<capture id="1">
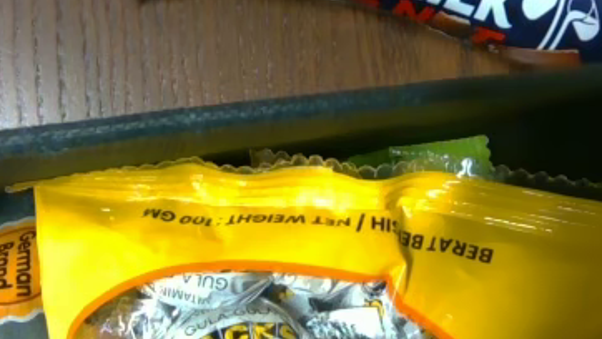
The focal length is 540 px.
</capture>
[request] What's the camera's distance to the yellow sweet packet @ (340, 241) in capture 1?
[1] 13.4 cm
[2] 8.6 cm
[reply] 2
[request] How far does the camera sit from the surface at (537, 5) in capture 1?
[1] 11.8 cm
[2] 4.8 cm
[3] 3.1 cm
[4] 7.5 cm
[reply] 1
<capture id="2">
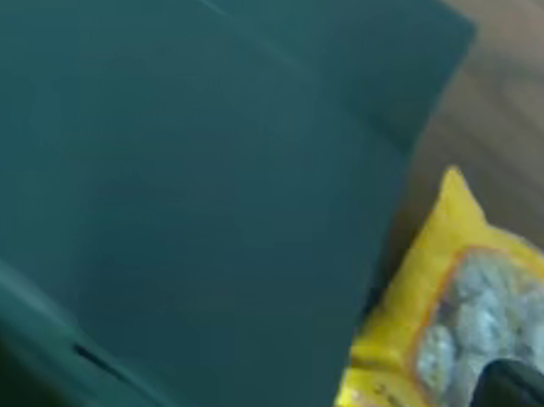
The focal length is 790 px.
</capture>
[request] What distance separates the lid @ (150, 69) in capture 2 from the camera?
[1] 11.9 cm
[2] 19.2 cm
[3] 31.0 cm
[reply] 3
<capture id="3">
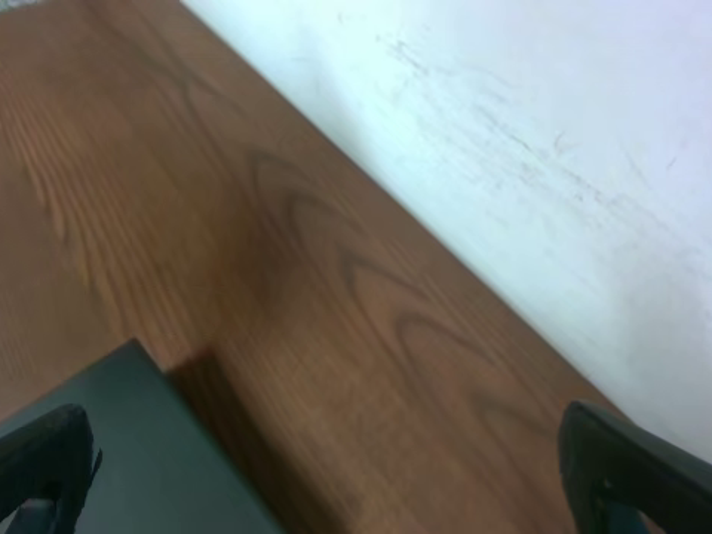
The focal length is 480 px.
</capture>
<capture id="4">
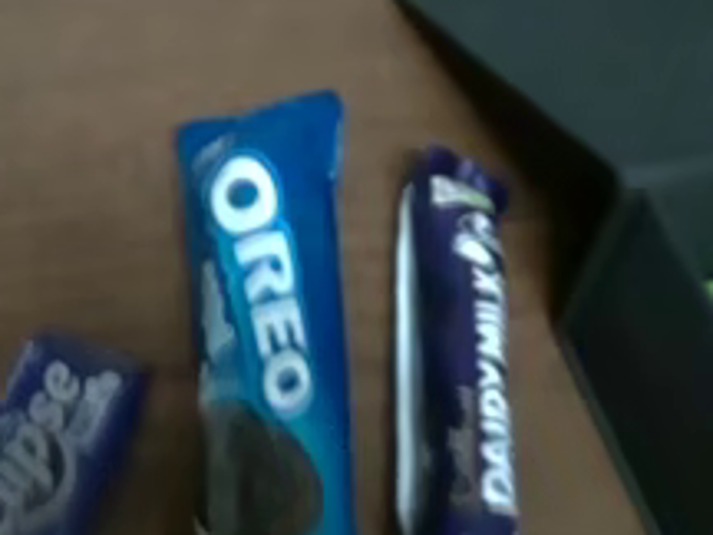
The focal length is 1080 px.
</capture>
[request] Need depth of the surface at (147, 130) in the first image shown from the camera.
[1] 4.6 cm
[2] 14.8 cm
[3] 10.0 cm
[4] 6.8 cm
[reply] 4
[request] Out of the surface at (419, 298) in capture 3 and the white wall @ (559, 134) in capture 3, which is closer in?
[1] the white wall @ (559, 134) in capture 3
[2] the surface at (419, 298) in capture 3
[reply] 1
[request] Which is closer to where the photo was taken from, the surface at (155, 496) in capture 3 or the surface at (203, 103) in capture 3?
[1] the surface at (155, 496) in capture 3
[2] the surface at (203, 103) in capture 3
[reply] 1
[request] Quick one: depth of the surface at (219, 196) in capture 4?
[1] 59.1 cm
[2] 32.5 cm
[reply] 2
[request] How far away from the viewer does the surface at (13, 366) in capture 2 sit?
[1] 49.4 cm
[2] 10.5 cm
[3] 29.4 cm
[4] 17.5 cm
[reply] 3
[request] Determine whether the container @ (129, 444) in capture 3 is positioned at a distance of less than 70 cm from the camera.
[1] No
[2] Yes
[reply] 2
